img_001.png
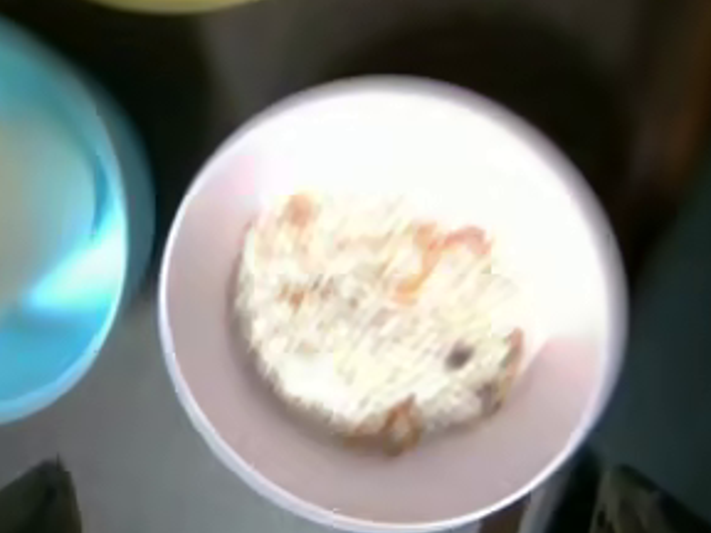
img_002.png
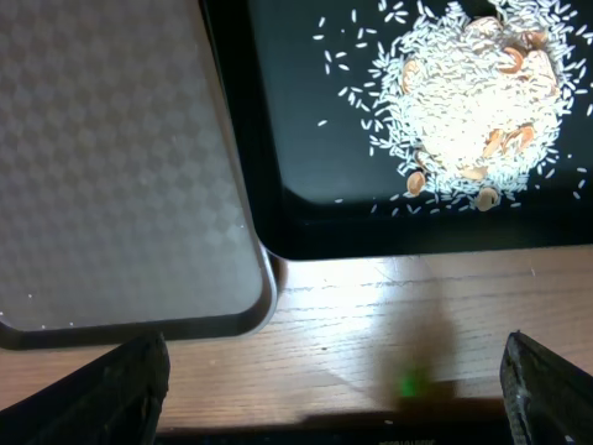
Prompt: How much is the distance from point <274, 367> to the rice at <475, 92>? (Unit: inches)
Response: Around 10.3 inches

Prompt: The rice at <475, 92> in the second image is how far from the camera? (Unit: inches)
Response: Around 8.5 inches

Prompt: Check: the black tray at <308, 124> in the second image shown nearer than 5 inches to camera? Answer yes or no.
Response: No

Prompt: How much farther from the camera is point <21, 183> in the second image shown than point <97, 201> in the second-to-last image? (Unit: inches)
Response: 3.5 inches

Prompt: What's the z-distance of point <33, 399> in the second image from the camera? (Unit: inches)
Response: Around 2.6 inches

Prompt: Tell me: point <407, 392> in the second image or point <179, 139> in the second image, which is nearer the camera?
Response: Point <179, 139> in the second image

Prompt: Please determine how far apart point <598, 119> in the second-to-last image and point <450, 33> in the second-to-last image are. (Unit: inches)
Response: Around 2.0 inches

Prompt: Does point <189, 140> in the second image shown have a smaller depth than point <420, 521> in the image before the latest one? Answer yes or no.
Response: No

